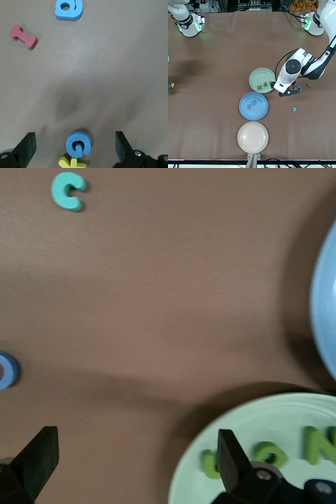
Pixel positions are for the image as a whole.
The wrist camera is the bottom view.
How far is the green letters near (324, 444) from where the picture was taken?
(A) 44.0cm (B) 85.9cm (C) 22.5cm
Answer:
(C) 22.5cm
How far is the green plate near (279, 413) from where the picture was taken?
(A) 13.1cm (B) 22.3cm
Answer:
(B) 22.3cm
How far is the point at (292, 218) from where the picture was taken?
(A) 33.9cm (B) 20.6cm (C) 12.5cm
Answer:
(B) 20.6cm
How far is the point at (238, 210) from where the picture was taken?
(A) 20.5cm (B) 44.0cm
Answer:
(A) 20.5cm
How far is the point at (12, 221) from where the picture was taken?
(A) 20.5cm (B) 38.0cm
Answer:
(A) 20.5cm
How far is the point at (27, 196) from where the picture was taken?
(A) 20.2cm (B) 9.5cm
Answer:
(A) 20.2cm
